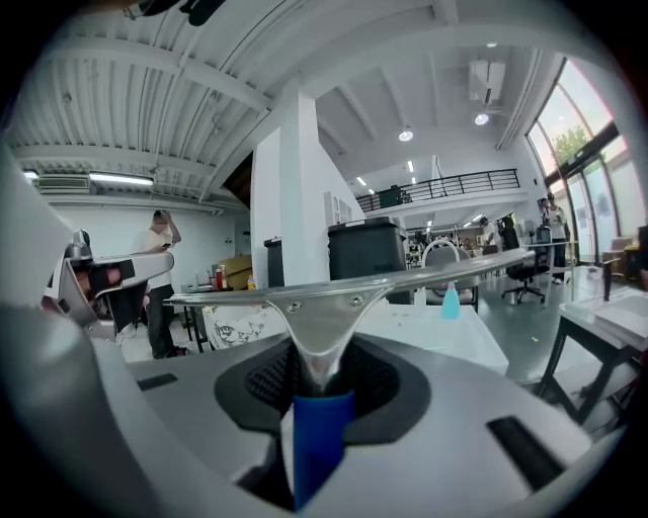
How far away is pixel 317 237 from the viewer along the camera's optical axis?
96.8 centimetres

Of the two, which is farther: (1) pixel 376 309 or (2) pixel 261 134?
(2) pixel 261 134

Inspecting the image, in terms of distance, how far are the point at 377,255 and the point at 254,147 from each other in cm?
201.9

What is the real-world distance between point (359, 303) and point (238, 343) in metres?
0.816

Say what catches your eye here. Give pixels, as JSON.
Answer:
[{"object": "blade", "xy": [354, 288]}, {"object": "blue handle", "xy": [321, 430]}]

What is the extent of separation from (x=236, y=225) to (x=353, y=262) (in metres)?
3.911

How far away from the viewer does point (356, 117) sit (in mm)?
3797

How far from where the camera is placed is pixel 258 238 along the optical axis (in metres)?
1.616

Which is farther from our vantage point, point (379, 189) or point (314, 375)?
point (379, 189)

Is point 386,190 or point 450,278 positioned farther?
point 386,190

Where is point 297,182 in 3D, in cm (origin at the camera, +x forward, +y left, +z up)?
(88.9, 16.9, 46.3)

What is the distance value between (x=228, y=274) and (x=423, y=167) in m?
6.665

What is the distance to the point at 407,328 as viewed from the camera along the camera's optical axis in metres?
0.628

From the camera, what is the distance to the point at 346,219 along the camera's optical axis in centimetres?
276.4

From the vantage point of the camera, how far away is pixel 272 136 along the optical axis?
5.130ft

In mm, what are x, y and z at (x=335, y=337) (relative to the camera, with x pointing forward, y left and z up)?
(83, -7, -47)

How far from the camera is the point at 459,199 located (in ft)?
13.122

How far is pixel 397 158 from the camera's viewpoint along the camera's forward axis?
4745 mm
